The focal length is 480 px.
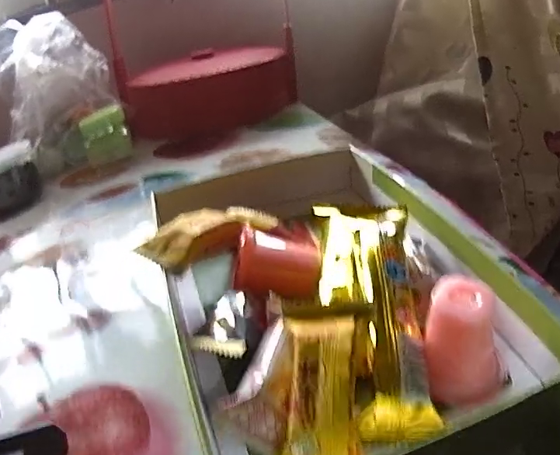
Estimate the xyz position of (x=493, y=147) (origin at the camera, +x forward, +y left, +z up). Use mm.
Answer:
(628, -294, 127)

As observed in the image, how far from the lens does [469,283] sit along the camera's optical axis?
0.183 meters

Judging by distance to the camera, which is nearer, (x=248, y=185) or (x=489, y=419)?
(x=489, y=419)

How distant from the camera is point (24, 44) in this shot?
51.5 centimetres

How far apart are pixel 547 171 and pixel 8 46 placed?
74.7 centimetres

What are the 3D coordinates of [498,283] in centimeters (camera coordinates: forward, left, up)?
(20.3, -10.0, -2.2)

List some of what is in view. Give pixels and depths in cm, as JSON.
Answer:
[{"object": "pink cup", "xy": [460, 343], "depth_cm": 17.2}, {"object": "red lidded basket", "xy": [212, 87], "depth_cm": 53.4}, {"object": "dark jar", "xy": [8, 180], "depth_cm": 46.4}, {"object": "yellow bars", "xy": [321, 390], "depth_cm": 16.5}]

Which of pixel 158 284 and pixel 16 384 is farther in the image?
pixel 158 284

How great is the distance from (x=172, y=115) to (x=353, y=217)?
0.363 meters

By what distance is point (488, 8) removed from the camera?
0.606 metres

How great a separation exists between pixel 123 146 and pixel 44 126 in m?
0.129

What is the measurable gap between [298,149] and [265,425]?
327 millimetres

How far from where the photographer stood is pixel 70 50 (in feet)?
1.791

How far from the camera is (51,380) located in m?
0.230

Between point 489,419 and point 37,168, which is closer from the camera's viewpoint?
point 489,419

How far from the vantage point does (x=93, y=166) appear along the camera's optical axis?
19.99 inches

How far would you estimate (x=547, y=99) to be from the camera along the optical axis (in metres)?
0.603

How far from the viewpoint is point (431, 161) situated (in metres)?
0.683
